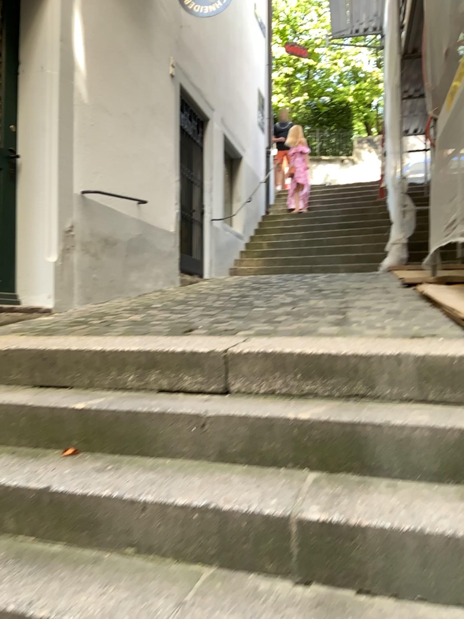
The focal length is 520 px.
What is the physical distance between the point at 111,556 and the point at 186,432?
1.38ft

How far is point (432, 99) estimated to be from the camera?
3.96 metres

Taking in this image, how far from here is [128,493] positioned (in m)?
1.42

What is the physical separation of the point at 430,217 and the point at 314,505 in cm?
328

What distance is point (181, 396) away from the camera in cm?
181

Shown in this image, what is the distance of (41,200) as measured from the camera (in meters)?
3.63

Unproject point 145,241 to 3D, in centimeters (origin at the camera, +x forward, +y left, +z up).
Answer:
(498, 85, 64)

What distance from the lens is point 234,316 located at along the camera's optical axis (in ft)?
9.32

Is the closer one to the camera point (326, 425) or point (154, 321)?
point (326, 425)

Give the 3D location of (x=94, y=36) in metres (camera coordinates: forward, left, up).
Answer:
(4.18, 1.13, 2.20)

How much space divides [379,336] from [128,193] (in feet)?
10.8

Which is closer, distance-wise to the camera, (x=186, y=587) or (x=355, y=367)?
(x=186, y=587)

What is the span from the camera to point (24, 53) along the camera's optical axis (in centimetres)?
366

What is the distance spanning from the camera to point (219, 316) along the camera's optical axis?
2871 millimetres

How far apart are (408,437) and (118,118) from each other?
4008 millimetres

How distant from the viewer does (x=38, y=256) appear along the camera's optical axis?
11.9ft

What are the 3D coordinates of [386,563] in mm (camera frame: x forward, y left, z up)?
(1191, -355, -590)

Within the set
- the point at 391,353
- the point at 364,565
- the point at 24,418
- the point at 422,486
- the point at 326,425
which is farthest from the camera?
the point at 24,418

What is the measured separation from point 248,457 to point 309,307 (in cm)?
159

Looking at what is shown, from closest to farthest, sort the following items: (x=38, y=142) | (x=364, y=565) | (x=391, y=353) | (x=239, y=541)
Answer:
(x=364, y=565) < (x=239, y=541) < (x=391, y=353) < (x=38, y=142)

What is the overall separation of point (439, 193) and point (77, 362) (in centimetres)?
300

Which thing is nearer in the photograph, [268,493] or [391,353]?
[268,493]

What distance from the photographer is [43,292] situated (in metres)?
3.62
